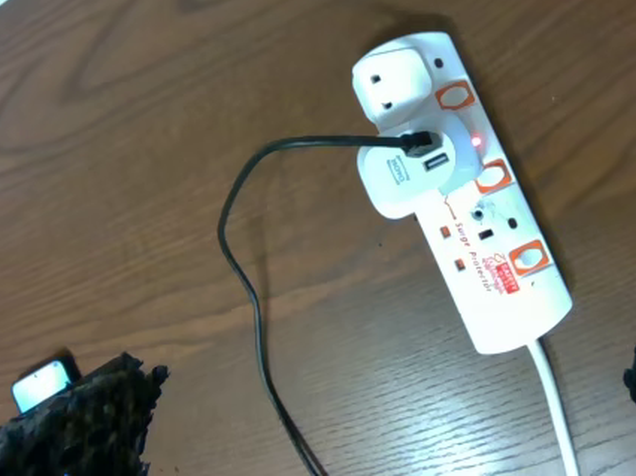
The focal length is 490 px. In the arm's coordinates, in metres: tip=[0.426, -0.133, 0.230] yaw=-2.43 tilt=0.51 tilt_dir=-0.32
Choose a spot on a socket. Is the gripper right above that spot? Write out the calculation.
Socket: pixel (494, 258)
Going straight down, the gripper lands at: (466, 262)
Error right in the image ≈ 0.017 m
Error up in the image ≈ 0.003 m
Image right, in the arm's axes = (cos(yaw), sin(yaw)) = (cos(-2.43), sin(-2.43)) = (-0.757, -0.653)
Image up, in the arm's axes = (-sin(yaw), cos(yaw)) = (0.653, -0.757)
Move = error right × image right + error up × image up = 0.017 × (-0.757, -0.653) + 0.003 × (0.653, -0.757) = (-0.011, -0.013) m
Target = tip + move = (0.426, -0.133) + (-0.011, -0.013) = (0.415, -0.146) m
Length of the move = √((-0.011)² + (-0.013)²) = 0.017 m
Lined up (within 0.02 m)? 0.017 < 0.02, so yes
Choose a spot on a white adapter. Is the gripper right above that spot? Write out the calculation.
White adapter: pixel (405, 179)
Going straight down, the gripper lands at: (466, 262)
Error right in the image ≈ -0.031 m
Error up in the image ≈ 0.049 m
Image right, in the arm's axes = (cos(yaw), sin(yaw)) = (cos(-2.43), sin(-2.43)) = (-0.757, -0.653)
Image up, in the arm's axes = (-sin(yaw), cos(yaw)) = (0.653, -0.757)
Move = error right × image right + error up × image up = -0.031 × (-0.757, -0.653) + 0.049 × (0.653, -0.757) = (0.055, -0.017) m
Target = tip + move = (0.426, -0.133) + (0.055, -0.017) = (0.481, -0.150) m
Length of the move = √(0.055² + (-0.017)²) = 0.058 m
Lined up (within 0.02 m)? 0.058 ≥ 0.02, so no
